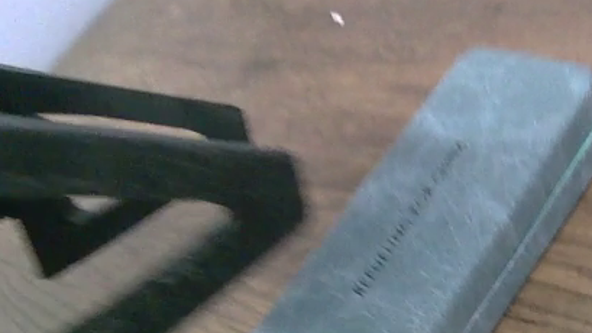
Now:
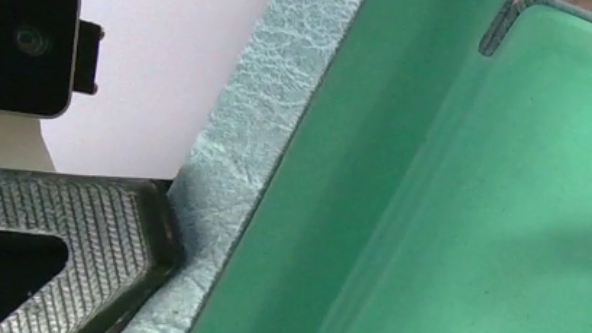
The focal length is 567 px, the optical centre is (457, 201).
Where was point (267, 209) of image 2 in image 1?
moved
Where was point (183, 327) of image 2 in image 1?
moved
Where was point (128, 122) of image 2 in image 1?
out of view
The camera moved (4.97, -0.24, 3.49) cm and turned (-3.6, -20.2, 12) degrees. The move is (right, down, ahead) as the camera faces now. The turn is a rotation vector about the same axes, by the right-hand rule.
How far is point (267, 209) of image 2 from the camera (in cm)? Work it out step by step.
Same point in image 1: it moved, so can't triangulate
Depth ≈ 9.9 cm
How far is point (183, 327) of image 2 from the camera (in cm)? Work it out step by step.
Same point in image 1: it moved, so can't triangulate
Depth ≈ 9.1 cm
